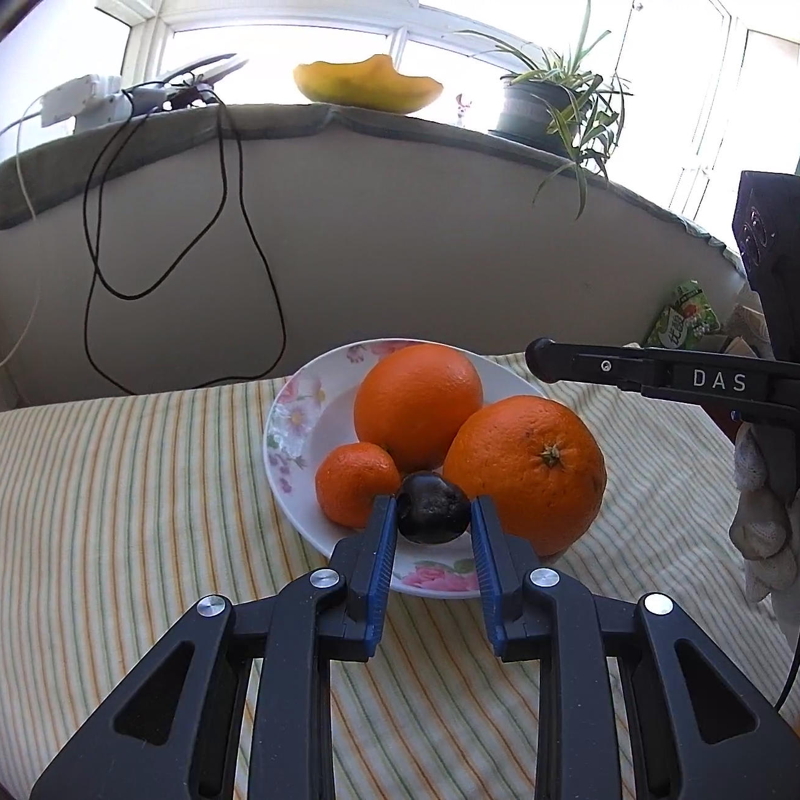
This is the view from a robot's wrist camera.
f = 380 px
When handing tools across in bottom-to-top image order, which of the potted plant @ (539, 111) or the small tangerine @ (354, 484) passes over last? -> the potted plant
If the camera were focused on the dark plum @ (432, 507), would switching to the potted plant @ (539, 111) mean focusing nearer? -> no
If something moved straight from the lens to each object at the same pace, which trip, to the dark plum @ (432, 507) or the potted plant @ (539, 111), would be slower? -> the potted plant
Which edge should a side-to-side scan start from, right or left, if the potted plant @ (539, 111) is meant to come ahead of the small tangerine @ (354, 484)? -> right
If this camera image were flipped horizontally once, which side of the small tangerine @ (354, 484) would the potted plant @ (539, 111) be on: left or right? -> left
